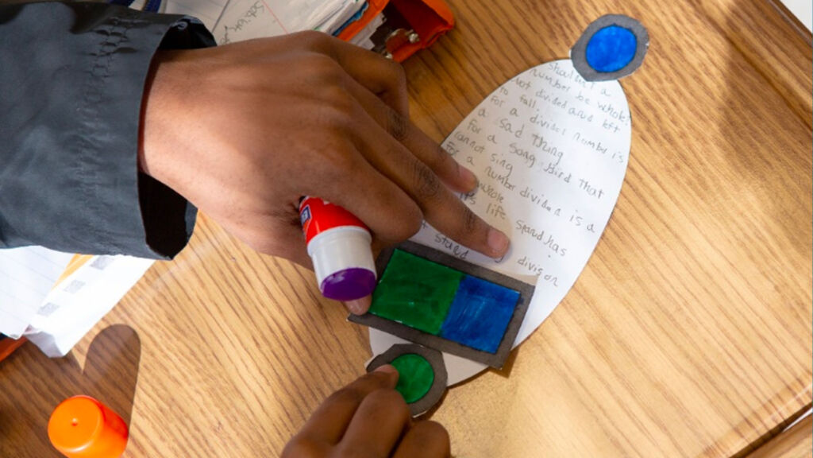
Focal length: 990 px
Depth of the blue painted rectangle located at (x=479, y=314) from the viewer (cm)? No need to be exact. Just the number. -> 45
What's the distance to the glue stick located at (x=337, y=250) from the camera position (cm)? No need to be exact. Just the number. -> 40
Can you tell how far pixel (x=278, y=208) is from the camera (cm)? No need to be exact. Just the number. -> 42
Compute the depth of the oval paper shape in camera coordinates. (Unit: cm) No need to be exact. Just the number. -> 46
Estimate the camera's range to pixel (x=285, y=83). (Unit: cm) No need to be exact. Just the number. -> 42
